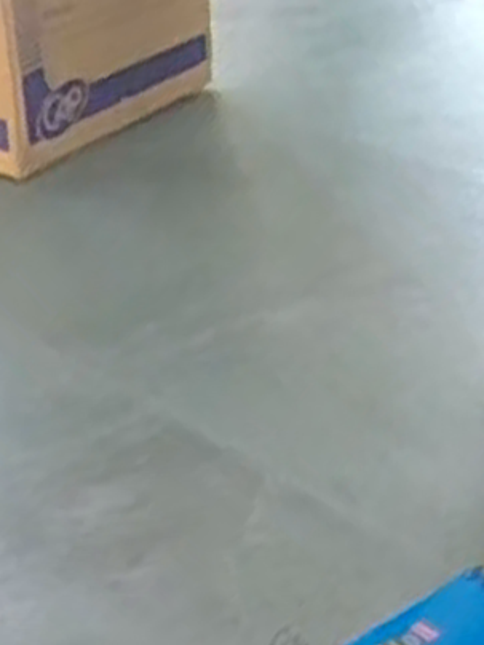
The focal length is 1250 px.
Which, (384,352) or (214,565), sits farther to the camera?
(384,352)

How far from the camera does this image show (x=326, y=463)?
70.6 centimetres

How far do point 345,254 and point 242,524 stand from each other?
0.35 m

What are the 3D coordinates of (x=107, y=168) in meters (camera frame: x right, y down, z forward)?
(-0.125, -0.143, 1.156)

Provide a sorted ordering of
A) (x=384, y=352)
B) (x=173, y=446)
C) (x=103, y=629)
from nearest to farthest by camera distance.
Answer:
(x=103, y=629) < (x=173, y=446) < (x=384, y=352)

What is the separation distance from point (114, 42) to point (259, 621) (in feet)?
2.31

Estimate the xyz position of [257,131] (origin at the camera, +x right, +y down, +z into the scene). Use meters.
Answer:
(0.016, -0.191, 1.251)

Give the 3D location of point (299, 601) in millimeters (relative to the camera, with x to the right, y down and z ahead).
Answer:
(28, 136, 612)

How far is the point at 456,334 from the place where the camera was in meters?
0.85

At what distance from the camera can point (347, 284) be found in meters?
0.92

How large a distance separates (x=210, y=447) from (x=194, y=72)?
620 mm

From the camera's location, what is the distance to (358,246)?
966 mm

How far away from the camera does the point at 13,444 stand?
0.76 m

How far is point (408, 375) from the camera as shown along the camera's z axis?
2.636 feet

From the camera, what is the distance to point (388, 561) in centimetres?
63.9

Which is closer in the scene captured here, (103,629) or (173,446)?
(103,629)

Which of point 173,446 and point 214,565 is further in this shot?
point 173,446

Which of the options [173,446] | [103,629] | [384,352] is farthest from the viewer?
[384,352]

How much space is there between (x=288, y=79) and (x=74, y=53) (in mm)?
297

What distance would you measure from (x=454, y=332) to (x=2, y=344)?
31.2cm

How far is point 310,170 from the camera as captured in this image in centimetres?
118.2

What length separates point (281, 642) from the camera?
20.86 inches
